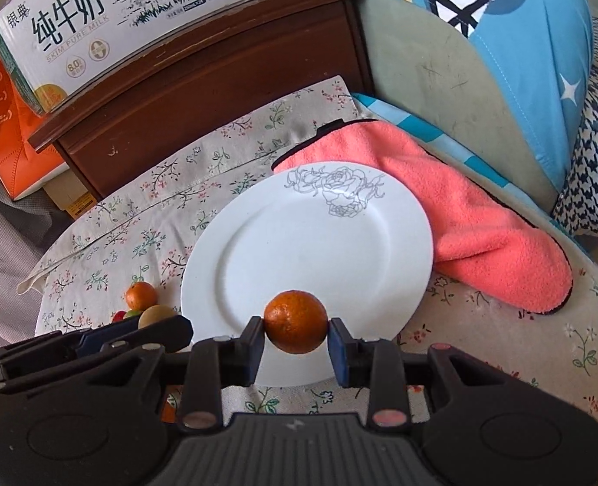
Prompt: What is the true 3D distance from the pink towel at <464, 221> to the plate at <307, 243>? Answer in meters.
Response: 0.125 m.

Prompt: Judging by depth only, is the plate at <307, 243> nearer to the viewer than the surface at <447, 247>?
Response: No.

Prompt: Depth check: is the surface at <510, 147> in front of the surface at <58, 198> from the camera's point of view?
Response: Yes.

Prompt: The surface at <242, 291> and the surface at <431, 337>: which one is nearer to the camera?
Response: The surface at <431, 337>.

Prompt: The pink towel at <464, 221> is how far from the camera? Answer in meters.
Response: 0.219 m.

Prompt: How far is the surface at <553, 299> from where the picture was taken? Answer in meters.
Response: 0.162 m.

